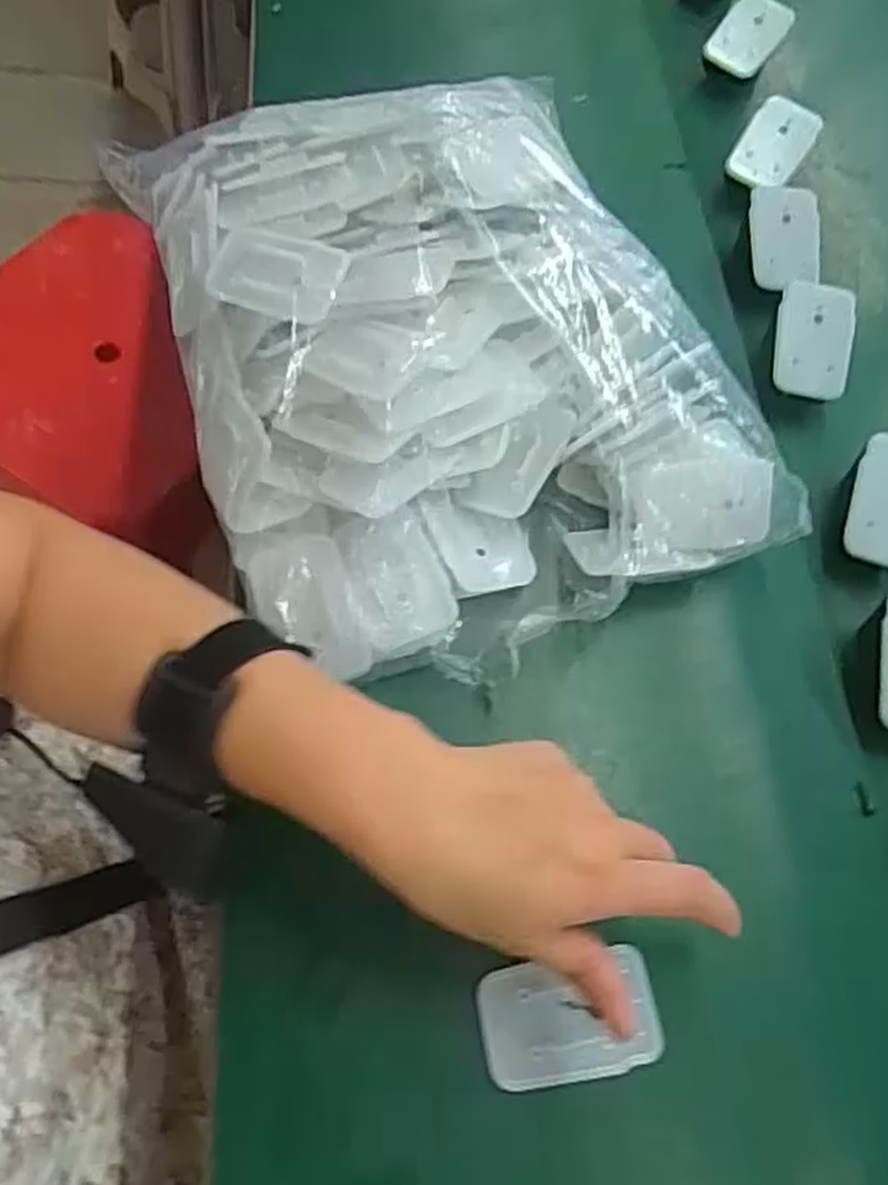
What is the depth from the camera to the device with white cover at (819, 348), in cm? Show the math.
Opposite edges: (814, 283), (814, 401)
Real size parallel to the image plane ≈ 6.9 cm
Size in pixels = 401 - 283 = 118 px
Focal length ≈ 850 px
Depth = focal length · real size / size in pixels = 850 · 6.9 / 118 = 49.7 cm
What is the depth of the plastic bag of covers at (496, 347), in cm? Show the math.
Opposite edges: (274, 106), (479, 685)
Real size parallel to the image plane ≈ 32.1 cm
Size in pixels = √((479 - 274)² + (685 - 106)²) = 614 px
Depth = focal length · real size / size in pixels = 850 · 32.1 / 614 = 44.4 cm
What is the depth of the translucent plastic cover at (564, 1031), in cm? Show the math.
Opposite edges: (481, 1037), (655, 1002)
Real size parallel to the image plane ≈ 7.1 cm
Size in pixels = √((655 - 481)² + (1037 - 1002)²) = 177 px
Depth = focal length · real size / size in pixels = 850 · 7.1 / 177 = 34.1 cm
